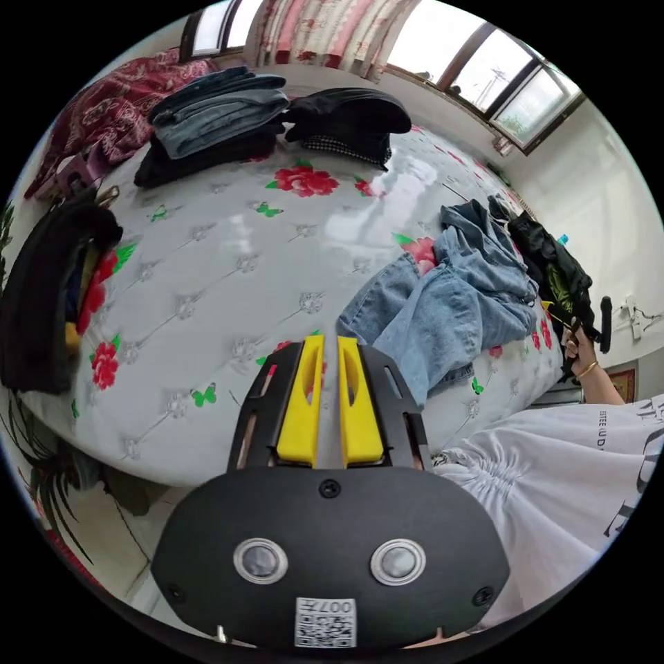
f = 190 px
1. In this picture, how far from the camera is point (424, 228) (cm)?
66.5
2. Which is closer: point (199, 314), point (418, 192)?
point (199, 314)
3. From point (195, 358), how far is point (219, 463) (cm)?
23.6
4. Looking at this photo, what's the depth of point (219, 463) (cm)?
31.5
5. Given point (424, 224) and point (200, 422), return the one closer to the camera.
point (200, 422)
